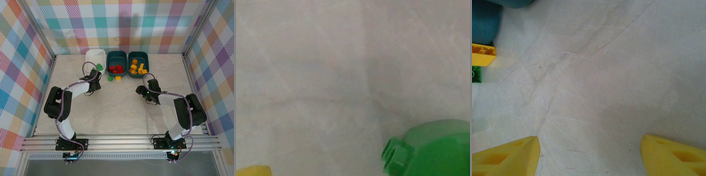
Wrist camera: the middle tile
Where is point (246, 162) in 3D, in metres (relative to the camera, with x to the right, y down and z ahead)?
(-0.040, 0.028, 0.129)

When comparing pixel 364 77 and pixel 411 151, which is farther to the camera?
pixel 364 77

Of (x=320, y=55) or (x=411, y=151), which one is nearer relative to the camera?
(x=411, y=151)

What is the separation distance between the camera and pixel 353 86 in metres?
0.128

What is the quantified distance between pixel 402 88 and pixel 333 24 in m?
0.036

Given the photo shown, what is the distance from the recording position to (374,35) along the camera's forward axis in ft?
0.417

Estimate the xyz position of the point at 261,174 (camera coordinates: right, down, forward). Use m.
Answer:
(-0.023, 0.022, 0.088)

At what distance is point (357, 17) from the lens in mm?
127

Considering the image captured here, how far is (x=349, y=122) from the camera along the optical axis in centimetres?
12.8

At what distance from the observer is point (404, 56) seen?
0.127 metres

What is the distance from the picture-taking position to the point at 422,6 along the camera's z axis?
4.97 inches

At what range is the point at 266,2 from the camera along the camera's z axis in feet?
0.420

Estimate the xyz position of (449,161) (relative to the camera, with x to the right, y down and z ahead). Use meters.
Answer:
(0.028, 0.021, 0.096)

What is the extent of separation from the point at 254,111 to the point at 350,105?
0.120 ft

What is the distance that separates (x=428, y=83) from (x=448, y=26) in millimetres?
23

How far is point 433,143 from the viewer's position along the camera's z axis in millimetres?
96

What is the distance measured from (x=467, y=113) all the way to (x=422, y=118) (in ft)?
0.057

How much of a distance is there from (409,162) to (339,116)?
0.038 meters

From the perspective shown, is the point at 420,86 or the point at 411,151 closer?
the point at 411,151

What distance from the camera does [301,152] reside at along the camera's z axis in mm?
129
